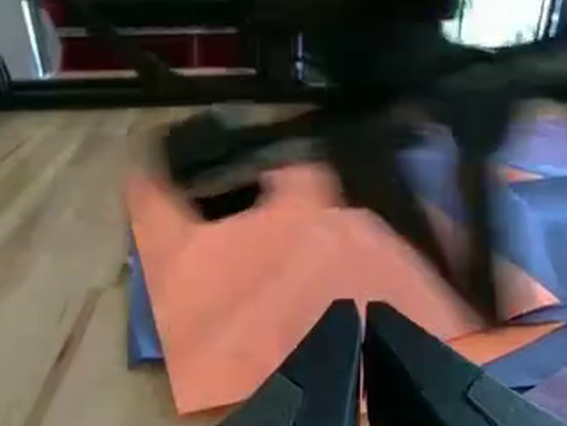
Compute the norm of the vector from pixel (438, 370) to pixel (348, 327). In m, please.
0.019m
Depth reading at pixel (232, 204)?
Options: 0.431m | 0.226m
0.226m
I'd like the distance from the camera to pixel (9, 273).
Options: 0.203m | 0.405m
0.405m
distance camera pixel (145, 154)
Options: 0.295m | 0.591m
0.591m
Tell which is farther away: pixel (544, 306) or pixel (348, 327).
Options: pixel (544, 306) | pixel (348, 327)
pixel (544, 306)
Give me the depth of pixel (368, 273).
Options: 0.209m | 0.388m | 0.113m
0.388m
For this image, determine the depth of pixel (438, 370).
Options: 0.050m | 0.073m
0.073m
